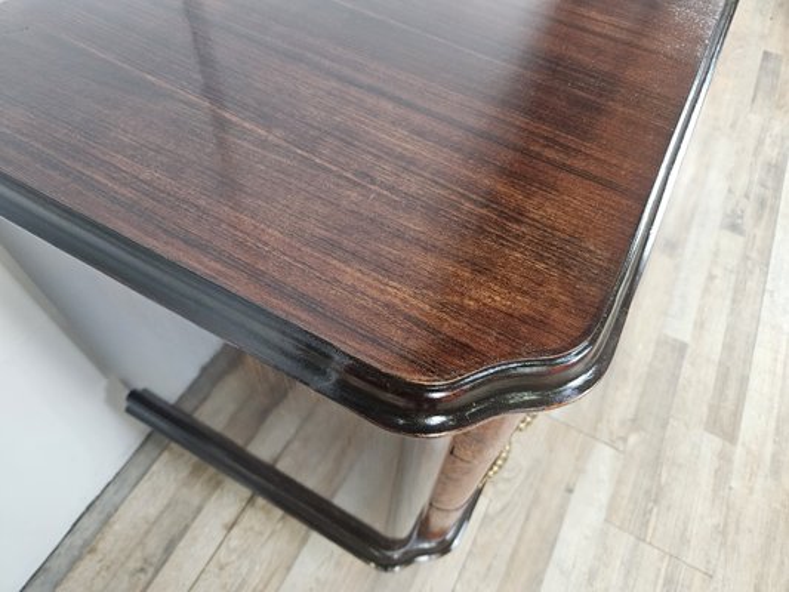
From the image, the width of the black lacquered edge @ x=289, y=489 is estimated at 37 mm.
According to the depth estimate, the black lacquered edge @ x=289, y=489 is 885 mm from the camera.
